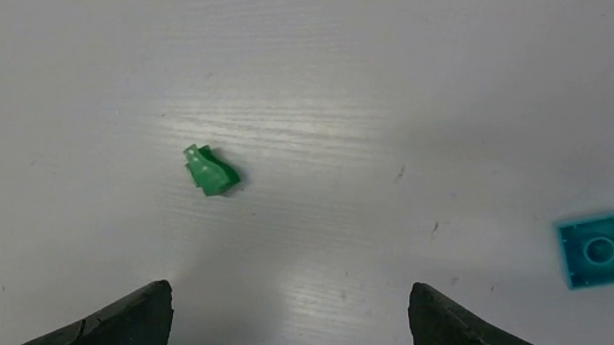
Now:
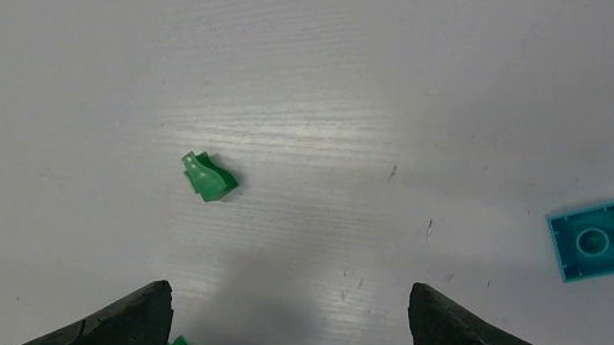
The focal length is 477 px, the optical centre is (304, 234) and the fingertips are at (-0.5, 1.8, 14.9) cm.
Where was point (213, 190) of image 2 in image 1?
[215, 185]
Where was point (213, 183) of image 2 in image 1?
[215, 177]
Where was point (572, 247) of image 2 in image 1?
[579, 255]
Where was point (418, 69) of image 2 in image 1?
[428, 70]
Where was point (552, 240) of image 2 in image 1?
[560, 247]
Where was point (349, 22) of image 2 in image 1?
[360, 19]
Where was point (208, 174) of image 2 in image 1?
[211, 168]
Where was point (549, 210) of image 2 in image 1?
[556, 217]
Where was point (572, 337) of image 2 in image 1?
[574, 344]
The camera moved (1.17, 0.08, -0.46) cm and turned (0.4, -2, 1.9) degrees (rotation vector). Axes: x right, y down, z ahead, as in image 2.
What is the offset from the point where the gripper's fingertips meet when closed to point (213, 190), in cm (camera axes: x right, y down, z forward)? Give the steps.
In image 1: (215, 185)
Lens distortion: small
Without the rotation = (215, 185) rotated by (-0.4, 2, -1.9) degrees = (231, 191)
Shift in x = 231 - 213 = 18 px
Pixels from centre = 231 - 304 = -73 px
Depth = (focal length × move right - pixels from centre × move ahead) / shift = (477 × 1.17 - (-73) × (-0.46)) / 18 = (558.09 - 33.58) / 18 = 524.51 / 18 = 29.1 cm
Right of the camera = (x - centre x) × depth / focal length = (213 - 304) × 29.1 / 477 = -5.6 cm
Down from the camera = (y - centre y) × depth / focal length = (190 - 234) × 29.1 / 477 = -2.7 cm
From the fingertips = (right, down, depth) - fingertips = (-5.6, -2.7, 29.1) - (-0.5, 1.8, 14.9) = (-5.1, -4.5, 14.2) cm
Between the fingers? no
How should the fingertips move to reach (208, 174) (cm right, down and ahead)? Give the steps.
In image 1: (211, 168)
Lens distortion: small
Without the rotation = (211, 168) rotated by (-0.4, 2, -1.9) degrees = (226, 175)
Shift in x = 226 - 208 = 18 px
Pixels from centre = 226 - 304 = -78 px
Depth = (focal length × move right - pixels from centre × move ahead) / shift = (477 × 1.17 - (-78) × (-0.46)) / 18 = (558.09 - 35.88) / 18 = 522.21 / 18 = 29.0 cm
Right of the camera = (x - centre x) × depth / focal length = (208 - 304) × 29.0 / 477 = -5.8 cm
Down from the camera = (y - centre y) × depth / focal length = (174 - 234) × 29.0 / 477 = -3.6 cm
From the fingertips = (right, down, depth) - fingertips = (-5.8, -3.6, 29.0) - (-0.5, 1.8, 14.9) = (-5.3, -5.4, 14.1) cm
Between the fingers? no
